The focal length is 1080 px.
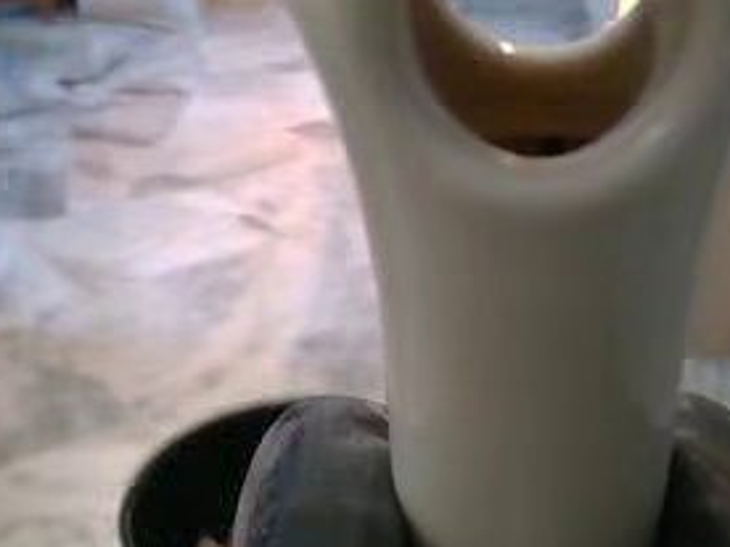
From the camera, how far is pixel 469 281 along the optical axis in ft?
0.212

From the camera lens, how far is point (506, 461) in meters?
0.070

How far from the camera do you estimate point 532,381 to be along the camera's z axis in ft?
0.219

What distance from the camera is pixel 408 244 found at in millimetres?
67

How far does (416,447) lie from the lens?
0.075 m

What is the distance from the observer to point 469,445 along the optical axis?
7.1cm

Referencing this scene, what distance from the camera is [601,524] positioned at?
0.242ft

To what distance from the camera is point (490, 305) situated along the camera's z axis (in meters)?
0.065

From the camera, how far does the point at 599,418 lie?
0.069 meters

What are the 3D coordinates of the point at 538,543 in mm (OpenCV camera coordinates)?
(12, 19, 73)
